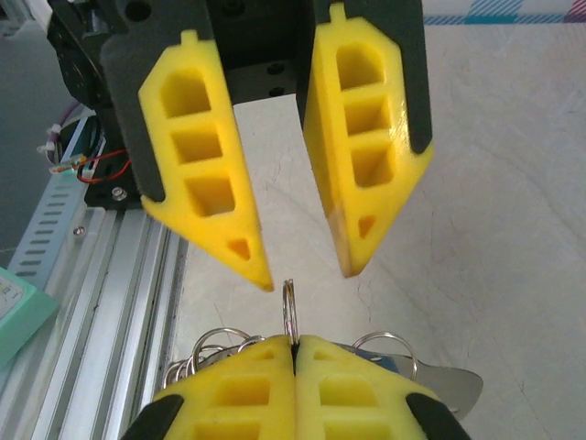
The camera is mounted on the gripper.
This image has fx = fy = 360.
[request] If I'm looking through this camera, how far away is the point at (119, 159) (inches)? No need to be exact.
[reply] Somewhere near 15in.
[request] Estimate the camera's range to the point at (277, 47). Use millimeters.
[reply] It's 114mm away.
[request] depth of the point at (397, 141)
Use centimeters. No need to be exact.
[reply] Its depth is about 9cm.
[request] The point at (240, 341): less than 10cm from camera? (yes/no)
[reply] no
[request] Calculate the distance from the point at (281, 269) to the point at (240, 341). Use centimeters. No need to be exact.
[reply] Best guess: 7cm.
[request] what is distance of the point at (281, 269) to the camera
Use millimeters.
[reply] 311mm or so.
